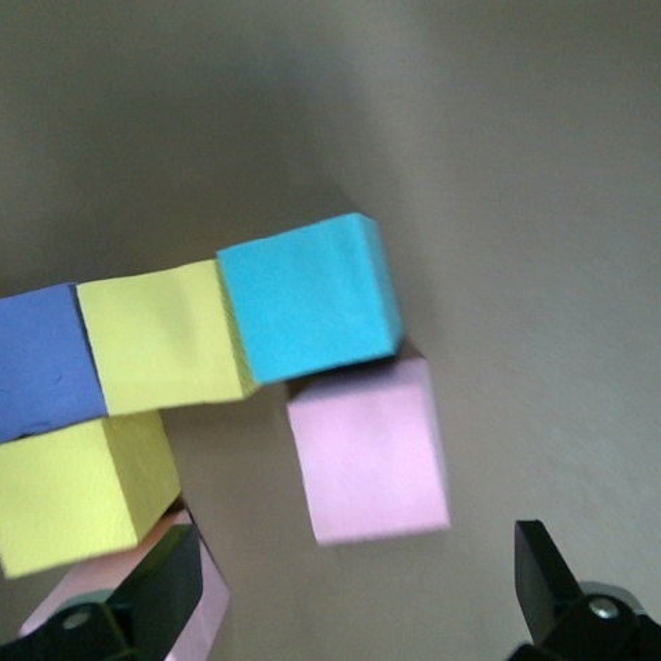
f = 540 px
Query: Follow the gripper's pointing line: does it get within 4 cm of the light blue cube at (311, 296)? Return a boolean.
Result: False
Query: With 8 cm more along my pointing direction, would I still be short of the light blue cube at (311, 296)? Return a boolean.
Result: False
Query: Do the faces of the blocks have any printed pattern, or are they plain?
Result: Plain, solid colours
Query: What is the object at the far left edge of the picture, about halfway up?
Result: It is a dark blue block, partly cut off by the edge of the picture.
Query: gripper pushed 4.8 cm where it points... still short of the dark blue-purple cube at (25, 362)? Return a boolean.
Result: True
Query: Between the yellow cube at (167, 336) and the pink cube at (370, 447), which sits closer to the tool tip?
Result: pink cube
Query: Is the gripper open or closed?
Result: Open
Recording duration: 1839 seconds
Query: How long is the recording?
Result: 1839 seconds
